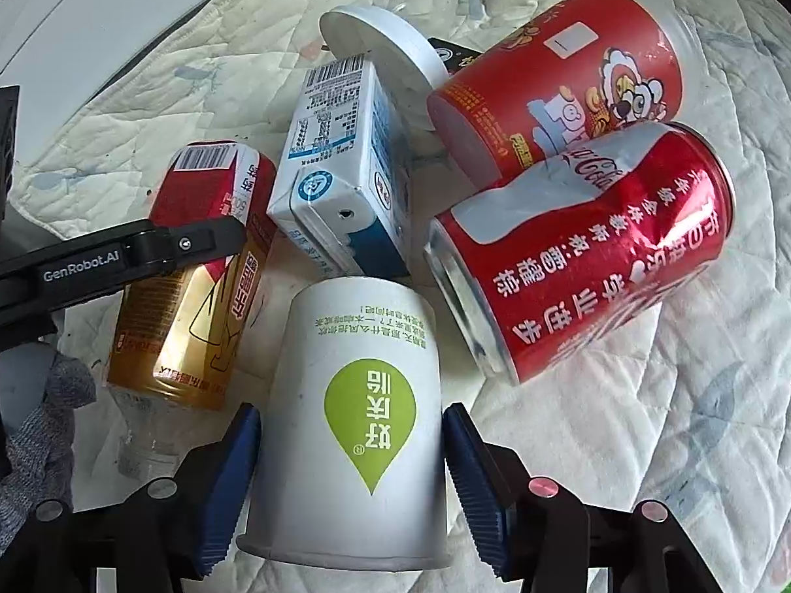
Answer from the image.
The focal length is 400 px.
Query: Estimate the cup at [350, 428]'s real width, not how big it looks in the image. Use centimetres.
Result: 4.9 centimetres
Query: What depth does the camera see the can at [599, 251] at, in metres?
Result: 0.095 metres
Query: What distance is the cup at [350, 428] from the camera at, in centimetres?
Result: 9.7 centimetres
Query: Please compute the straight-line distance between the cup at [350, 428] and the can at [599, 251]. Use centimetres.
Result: 8.3 centimetres
